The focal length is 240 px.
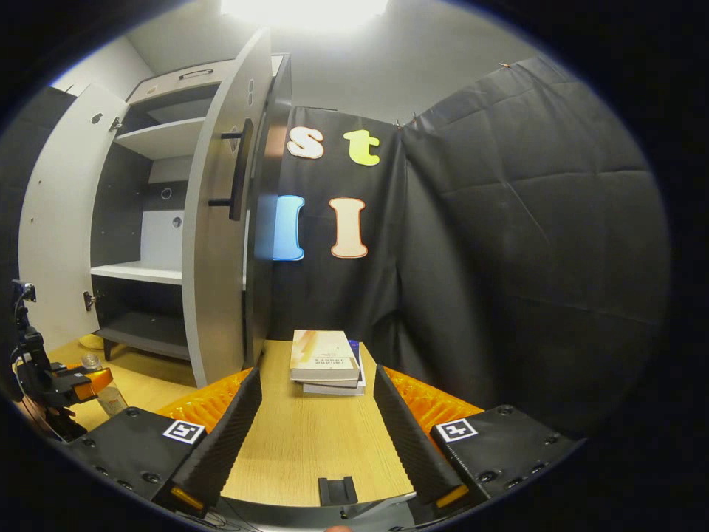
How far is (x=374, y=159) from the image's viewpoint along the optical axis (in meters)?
1.148

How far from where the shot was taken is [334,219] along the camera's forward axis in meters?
1.048

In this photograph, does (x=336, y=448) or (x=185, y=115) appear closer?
(x=336, y=448)

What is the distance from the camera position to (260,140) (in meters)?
0.406

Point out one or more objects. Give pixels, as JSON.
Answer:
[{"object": "bottle", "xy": [105, 395]}, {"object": "small black clip", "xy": [336, 490]}]

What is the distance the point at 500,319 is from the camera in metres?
0.627

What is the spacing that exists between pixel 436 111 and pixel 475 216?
700 mm

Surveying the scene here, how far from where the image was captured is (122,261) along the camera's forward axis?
500mm

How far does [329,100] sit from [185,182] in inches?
42.03

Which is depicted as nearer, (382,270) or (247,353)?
(247,353)

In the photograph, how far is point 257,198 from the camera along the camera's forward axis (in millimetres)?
424

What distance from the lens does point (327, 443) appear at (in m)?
0.347

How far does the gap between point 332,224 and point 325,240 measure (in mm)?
93

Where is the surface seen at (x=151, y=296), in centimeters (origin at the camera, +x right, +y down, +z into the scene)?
(-71.6, 12.3, 59.4)

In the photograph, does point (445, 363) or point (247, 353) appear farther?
point (445, 363)

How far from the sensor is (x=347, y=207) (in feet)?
3.526

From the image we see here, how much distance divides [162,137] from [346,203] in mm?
848

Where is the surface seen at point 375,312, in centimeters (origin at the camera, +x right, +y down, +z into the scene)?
(10.8, 25.9, 112.6)
